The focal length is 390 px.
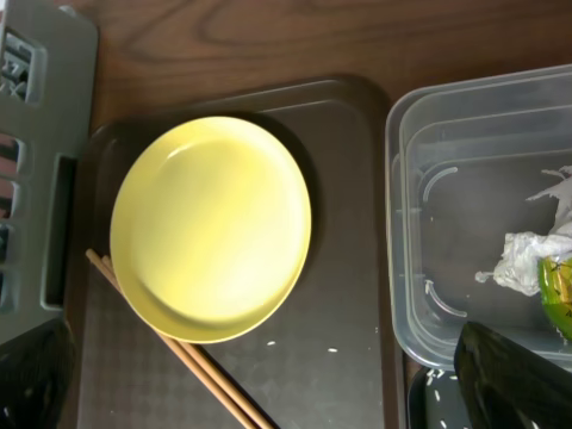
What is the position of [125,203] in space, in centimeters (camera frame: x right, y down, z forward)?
(-14.5, -1.0, 34.0)

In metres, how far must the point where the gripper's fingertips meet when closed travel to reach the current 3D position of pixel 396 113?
0.142

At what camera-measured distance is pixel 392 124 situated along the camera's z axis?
193 millimetres

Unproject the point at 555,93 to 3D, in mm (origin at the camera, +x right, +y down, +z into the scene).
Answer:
(128, -58, 191)

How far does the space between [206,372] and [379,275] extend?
0.517ft

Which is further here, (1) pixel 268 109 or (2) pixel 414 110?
(1) pixel 268 109

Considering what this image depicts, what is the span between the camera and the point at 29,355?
0.075 meters

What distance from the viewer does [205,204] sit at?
0.334 m

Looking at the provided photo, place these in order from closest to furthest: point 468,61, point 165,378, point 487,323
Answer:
point 487,323 < point 468,61 < point 165,378

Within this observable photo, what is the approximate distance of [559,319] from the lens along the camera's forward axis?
22.2 cm

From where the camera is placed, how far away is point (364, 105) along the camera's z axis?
1.003ft

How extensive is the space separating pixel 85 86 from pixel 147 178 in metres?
0.145

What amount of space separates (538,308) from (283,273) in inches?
6.57

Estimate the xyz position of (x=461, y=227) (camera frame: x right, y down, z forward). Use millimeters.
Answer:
(118, 8, 269)

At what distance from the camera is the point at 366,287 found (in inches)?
11.14

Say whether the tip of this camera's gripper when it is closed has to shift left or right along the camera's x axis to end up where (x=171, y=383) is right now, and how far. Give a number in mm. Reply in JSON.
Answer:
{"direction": "left", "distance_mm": 90}

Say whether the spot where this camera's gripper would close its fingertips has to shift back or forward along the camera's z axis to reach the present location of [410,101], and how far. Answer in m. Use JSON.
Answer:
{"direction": "forward", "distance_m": 0.095}

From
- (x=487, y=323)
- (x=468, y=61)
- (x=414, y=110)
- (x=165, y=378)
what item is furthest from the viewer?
(x=165, y=378)

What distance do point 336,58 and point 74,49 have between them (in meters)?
0.271

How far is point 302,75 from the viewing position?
0.329m

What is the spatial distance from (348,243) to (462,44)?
170mm

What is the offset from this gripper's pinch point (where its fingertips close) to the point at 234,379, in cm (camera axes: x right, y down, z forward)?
(-3.4, 9.6, 20.8)

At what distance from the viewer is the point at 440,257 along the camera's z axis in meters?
0.270

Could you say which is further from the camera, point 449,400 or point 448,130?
point 449,400

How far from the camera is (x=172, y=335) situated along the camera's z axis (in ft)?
1.014

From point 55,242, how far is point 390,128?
321mm

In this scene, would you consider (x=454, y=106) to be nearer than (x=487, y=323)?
Yes
